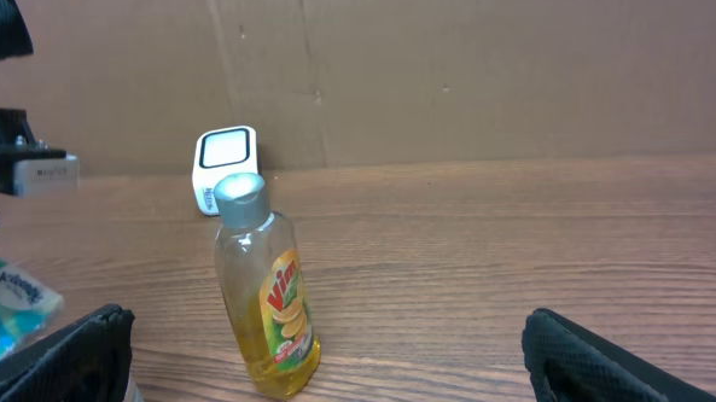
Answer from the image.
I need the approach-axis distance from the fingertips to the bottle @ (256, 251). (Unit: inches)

5.1 inches

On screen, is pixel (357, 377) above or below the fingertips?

below

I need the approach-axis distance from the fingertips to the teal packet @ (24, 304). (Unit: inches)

3.8 inches

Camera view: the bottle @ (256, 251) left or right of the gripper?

left

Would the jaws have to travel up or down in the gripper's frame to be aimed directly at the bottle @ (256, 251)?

down

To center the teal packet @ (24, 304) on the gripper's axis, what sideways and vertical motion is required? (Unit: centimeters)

left: 17.6 centimeters, down: 8.1 centimeters

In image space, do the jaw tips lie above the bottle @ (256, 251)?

no

